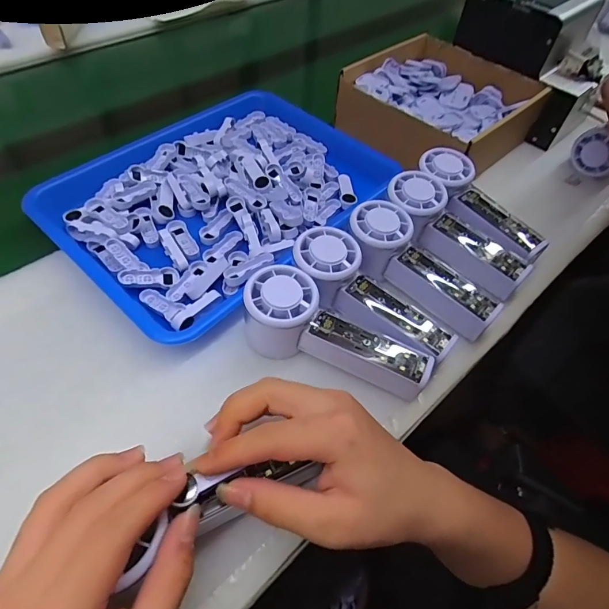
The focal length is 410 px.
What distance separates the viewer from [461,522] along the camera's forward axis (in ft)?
0.851

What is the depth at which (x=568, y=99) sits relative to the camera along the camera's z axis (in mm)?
517

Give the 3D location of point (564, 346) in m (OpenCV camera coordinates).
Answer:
(0.314, 0.051, 0.497)

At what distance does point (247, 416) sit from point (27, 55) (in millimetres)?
701

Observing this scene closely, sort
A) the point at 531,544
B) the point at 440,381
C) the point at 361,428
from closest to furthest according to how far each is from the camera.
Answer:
1. the point at 361,428
2. the point at 531,544
3. the point at 440,381

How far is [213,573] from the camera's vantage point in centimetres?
25.4

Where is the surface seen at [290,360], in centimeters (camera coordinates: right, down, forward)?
(-1.1, 4.7, 34.5)

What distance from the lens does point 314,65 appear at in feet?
3.462

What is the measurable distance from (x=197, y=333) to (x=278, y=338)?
66mm

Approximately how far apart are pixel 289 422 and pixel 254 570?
10.5 cm

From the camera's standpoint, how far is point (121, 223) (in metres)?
0.400

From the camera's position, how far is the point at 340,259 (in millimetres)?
341

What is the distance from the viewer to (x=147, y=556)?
0.209m

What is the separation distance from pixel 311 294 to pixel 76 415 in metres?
0.200

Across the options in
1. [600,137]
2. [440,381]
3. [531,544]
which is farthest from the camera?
[600,137]

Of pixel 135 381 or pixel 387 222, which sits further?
pixel 387 222

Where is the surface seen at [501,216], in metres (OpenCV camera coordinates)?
(0.198, -0.088, 0.415)

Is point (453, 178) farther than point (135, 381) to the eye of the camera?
Yes

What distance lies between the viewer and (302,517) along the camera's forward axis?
22.5cm

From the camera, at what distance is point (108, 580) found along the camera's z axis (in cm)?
17.9

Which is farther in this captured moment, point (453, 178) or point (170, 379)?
point (453, 178)

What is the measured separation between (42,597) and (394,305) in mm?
278

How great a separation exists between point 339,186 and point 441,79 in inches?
10.47
